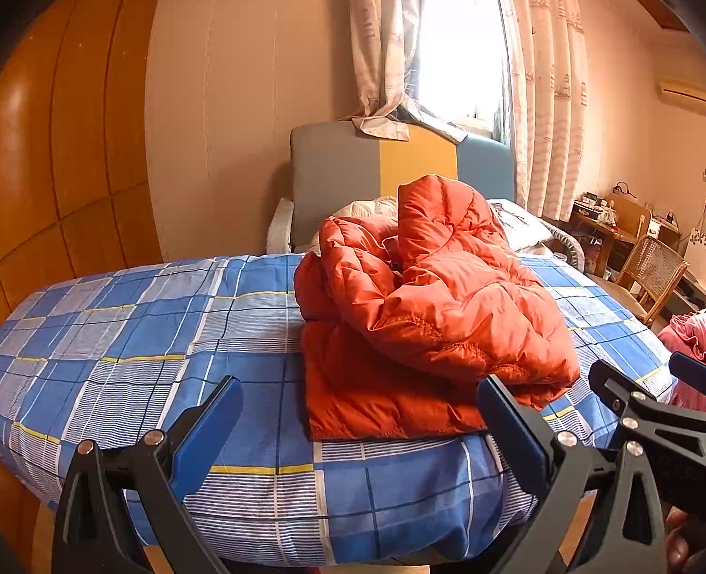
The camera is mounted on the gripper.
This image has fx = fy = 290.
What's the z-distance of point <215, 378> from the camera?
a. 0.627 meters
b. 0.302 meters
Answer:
b
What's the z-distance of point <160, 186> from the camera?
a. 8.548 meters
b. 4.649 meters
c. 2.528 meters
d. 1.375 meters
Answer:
d
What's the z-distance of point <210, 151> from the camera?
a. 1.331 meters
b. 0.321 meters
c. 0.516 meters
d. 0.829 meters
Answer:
a
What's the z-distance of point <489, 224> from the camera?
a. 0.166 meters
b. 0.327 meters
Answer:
b
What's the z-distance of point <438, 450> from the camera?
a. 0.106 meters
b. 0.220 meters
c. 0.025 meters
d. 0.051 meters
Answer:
b
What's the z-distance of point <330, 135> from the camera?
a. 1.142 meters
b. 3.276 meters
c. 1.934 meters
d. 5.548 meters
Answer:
a
